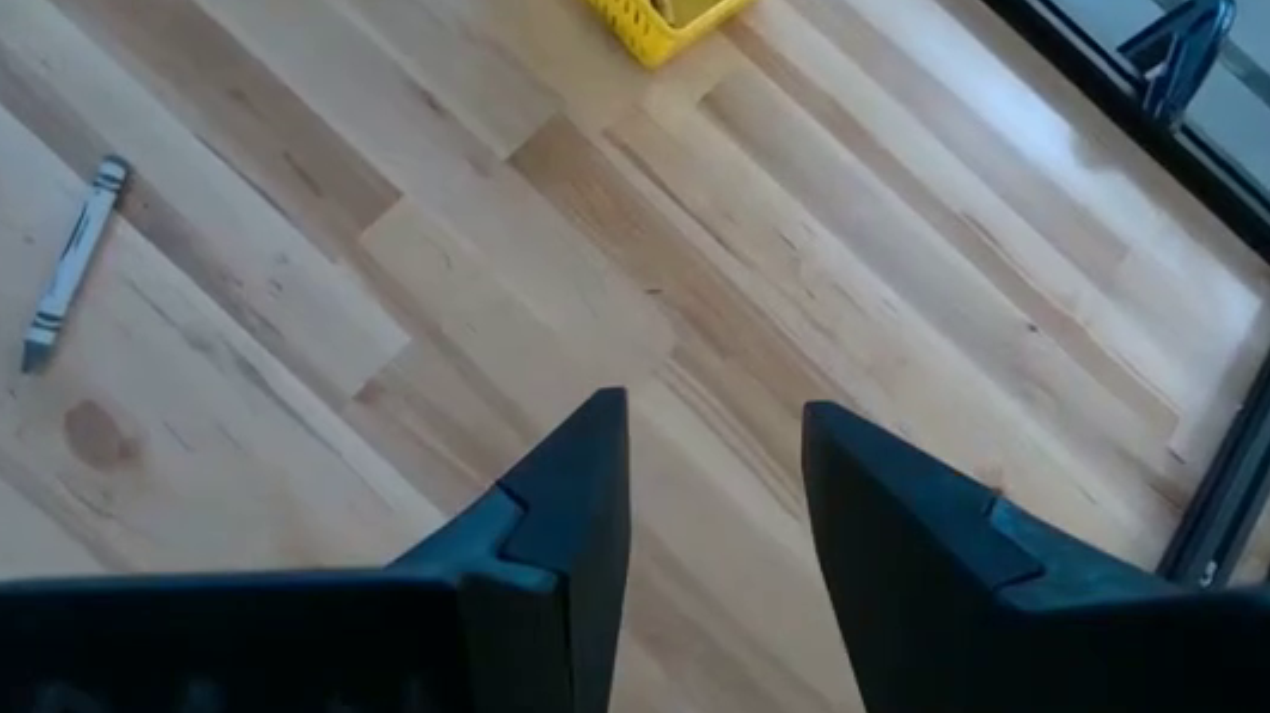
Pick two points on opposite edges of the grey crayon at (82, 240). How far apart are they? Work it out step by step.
Physical size ~ 9.4 cm
Edges: (26, 372), (119, 157)
Size in pixels = sqrt((119 - 26)**2 + (372 - 157)**2) = 234 px
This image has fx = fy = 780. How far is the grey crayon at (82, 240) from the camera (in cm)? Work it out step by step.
Depth = focal length * physical size / size in pixels = 780 * 9.4 / 234 = 31.3 cm
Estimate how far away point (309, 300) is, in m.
0.33
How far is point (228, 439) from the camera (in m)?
0.31
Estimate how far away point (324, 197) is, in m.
0.34
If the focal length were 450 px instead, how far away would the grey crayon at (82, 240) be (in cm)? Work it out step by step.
Depth = focal length * physical size / size in pixels = 450 * 9.4 / 234 = 18.1 cm
